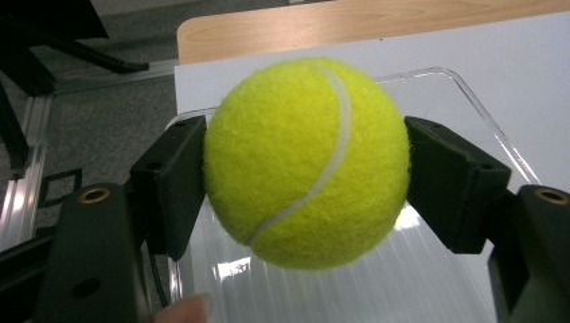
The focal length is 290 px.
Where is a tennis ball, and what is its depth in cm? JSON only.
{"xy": [307, 150], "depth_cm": 7.9}
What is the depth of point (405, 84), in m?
0.17
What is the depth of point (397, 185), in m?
0.09
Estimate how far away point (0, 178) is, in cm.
92.3
